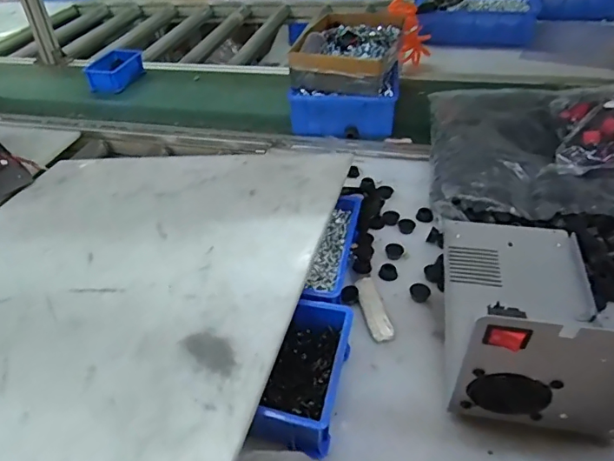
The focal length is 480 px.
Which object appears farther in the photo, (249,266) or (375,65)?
(375,65)

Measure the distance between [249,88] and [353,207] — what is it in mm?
512

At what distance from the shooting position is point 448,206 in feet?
2.31

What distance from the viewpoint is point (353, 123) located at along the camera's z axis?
913 mm

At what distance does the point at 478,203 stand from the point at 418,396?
0.30 metres

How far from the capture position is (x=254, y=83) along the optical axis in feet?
3.58

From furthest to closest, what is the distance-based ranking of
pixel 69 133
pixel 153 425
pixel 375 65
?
pixel 69 133 → pixel 375 65 → pixel 153 425

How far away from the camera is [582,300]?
587mm

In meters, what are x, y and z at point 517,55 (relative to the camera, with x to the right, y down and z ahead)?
(0.501, -0.420, 1.204)

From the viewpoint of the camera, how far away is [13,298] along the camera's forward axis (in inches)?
23.12

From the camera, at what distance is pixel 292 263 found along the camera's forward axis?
0.56 meters

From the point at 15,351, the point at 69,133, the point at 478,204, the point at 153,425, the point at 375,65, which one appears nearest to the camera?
the point at 153,425

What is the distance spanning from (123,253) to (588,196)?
24.80 inches

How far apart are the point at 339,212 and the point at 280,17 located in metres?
1.11

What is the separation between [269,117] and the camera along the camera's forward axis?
964 mm

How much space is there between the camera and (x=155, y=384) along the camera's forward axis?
448mm

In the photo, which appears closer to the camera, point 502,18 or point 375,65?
point 375,65

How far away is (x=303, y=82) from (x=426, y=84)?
34.5 cm

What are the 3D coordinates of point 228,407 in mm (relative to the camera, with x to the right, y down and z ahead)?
(-69, 154, 420)

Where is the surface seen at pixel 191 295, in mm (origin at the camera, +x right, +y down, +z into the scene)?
(-131, 73, 539)

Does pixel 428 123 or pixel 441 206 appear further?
pixel 428 123

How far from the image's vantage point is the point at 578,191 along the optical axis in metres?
0.70

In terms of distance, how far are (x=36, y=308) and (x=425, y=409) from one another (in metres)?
0.46
